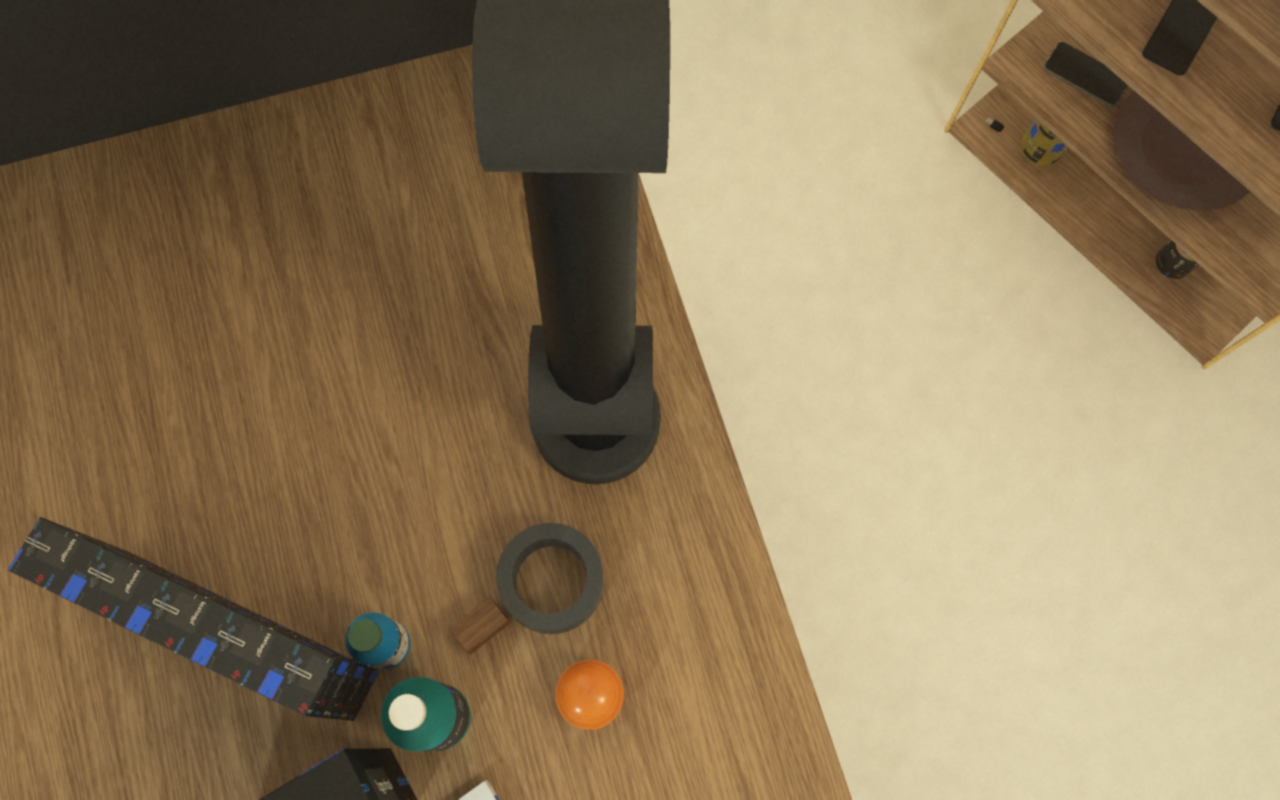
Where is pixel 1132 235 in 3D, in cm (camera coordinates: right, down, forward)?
(95.3, -31.8, 224.6)

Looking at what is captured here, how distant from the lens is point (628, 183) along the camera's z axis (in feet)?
2.59

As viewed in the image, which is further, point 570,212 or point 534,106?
point 570,212

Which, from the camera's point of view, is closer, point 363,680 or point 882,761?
point 363,680

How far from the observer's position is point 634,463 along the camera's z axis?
123.1cm

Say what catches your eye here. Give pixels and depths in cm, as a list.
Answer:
- block (479, 625): 118.3 cm
- bottle (377, 641): 110.1 cm

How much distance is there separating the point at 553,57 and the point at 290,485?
2.370 feet

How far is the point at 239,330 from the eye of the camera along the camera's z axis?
1303 millimetres

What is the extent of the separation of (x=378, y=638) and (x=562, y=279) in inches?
17.03

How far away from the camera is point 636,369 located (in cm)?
107.8

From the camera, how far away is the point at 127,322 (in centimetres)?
130.4

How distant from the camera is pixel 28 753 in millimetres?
1171

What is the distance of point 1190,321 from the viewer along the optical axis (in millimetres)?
2196

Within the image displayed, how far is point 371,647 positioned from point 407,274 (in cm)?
44.0

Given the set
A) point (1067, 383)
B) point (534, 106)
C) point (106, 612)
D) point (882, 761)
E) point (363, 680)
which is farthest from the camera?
point (1067, 383)

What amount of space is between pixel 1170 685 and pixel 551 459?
1.36 m

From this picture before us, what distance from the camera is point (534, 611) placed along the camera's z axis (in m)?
1.17

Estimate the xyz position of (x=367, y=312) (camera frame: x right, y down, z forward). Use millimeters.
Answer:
(-308, -99, 1311)
